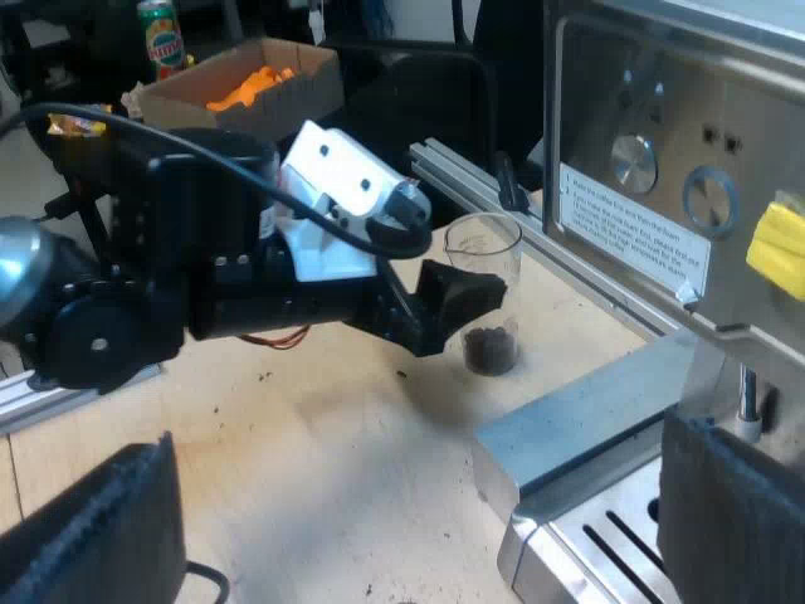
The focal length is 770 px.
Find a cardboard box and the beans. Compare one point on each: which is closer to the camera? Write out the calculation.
Cardboard box: at (292, 111), depth: about 103.4 cm
Beans: at (492, 346), depth: about 54.9 cm
Compare the depths: 54.9 < 103.4
Closer to the camera: beans
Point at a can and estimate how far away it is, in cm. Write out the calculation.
Position in the image: (159, 34)
Opposite edges: (145, 41), (180, 34)
Size in pixels = sqrt((180 - 145)^2 + (41 - 34)^2) = 36 px
Actual size: about 4.9 cm
Distance from the camera = focal length * actual size / size in pixels = 770 * 4.9 / 36 = 104.8 cm
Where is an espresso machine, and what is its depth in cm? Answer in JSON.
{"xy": [654, 190], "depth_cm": 23.4}
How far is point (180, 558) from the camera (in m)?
0.101
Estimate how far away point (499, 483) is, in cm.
44.4
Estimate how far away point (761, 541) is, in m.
0.083
